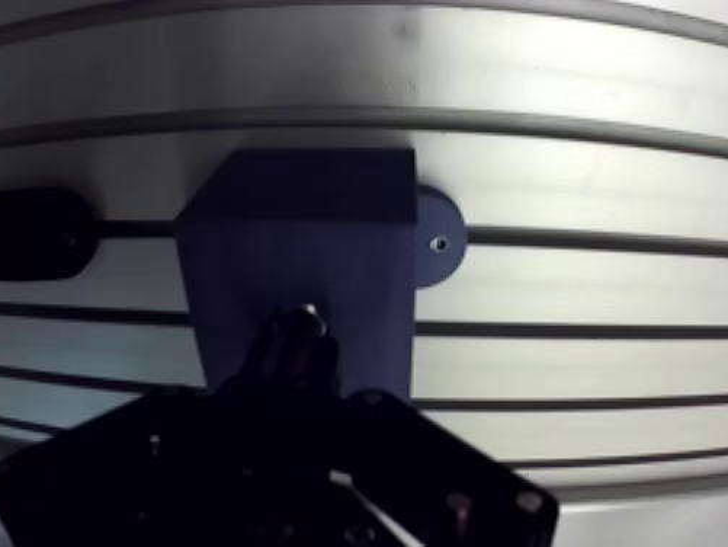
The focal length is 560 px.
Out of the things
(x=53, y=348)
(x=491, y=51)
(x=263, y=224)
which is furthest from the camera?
(x=53, y=348)

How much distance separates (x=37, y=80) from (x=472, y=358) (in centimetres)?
24.7

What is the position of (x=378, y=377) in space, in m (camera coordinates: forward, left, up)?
(0.186, -0.005, -0.035)

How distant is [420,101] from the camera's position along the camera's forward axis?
206mm

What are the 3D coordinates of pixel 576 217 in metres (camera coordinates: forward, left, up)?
(0.225, -0.090, 0.024)

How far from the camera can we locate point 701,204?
0.710 feet

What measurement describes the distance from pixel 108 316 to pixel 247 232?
0.158 metres

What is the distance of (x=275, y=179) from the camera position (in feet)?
0.625

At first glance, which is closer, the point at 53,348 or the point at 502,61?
the point at 502,61

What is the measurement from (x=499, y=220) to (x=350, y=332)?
0.090 meters

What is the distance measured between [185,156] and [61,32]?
82 millimetres

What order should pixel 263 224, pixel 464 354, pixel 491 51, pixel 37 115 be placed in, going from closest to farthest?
pixel 263 224
pixel 491 51
pixel 37 115
pixel 464 354

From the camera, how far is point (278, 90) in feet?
0.684

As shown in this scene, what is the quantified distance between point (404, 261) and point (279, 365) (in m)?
0.048

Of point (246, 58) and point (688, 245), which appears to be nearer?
point (246, 58)

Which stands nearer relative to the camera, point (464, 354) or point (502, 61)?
point (502, 61)

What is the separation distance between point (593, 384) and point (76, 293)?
27.8cm

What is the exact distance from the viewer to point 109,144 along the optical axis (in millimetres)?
225

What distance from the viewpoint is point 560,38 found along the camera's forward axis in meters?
0.189

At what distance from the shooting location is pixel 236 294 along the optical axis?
17.3 cm

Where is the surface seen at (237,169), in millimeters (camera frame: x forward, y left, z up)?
(200, 47, 38)

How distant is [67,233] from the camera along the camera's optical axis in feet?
0.779

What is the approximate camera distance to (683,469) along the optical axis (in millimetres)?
309
